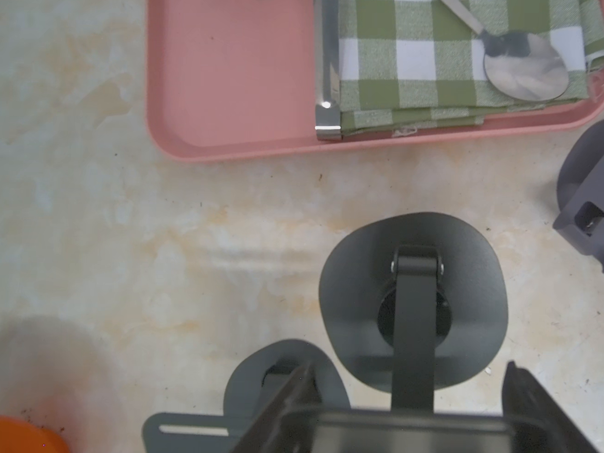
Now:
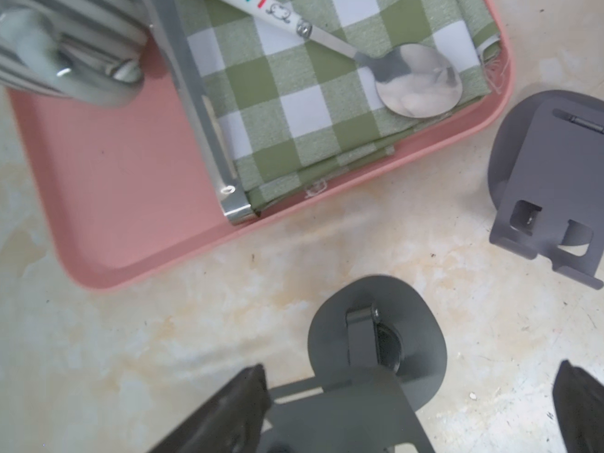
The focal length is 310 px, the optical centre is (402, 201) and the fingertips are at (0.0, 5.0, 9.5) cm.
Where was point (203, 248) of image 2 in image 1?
[283, 150]
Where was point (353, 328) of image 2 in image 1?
[407, 277]
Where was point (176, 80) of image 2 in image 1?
out of view
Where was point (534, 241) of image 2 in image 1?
[591, 242]
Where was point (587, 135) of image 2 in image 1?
out of view
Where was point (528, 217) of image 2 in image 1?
[590, 221]
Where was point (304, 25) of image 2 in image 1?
out of view
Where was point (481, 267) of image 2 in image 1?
[529, 254]
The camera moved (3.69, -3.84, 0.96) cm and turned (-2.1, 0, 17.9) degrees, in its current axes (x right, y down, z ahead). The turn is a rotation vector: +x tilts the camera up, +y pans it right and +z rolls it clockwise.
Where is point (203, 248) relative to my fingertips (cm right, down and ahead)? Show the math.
Match in image 1: (283, 150)
Lens distortion: small, but non-square pixels can throw off triangulation
Depth ≈ 18.3 cm
Right of the camera ≈ -11.8 cm
Down from the camera ≈ 2.6 cm
From the fingertips = (right, down, depth) − fingertips = (-11.8, 2.6, 18.3) − (0.0, 5.0, 9.5) = (-11.8, -2.4, 8.8) cm
Would the fingertips close on that exact spot? no
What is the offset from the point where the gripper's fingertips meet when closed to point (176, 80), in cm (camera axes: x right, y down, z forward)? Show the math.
Match in image 1: out of view, so can't triangulate
Depth ≈ 16.8 cm
Right of the camera ≈ -12.3 cm
Down from the camera ≈ -6.2 cm
From the fingertips = (right, down, depth) − fingertips = (-12.3, -6.2, 16.8) − (0.0, 5.0, 9.5) = (-12.3, -11.2, 7.3) cm
Would the fingertips close on that exact spot? no
